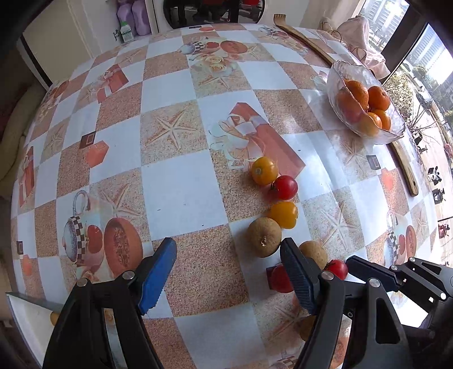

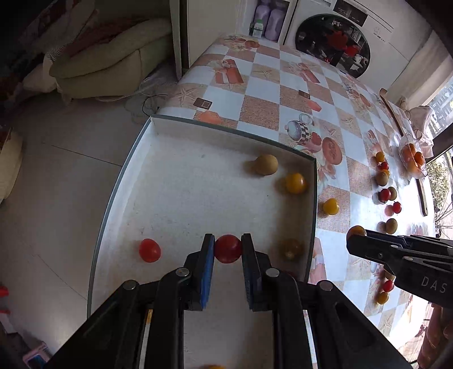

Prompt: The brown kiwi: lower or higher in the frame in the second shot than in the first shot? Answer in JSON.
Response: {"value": "higher"}

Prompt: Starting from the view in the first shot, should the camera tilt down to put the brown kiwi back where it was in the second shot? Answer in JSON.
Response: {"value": "yes"}

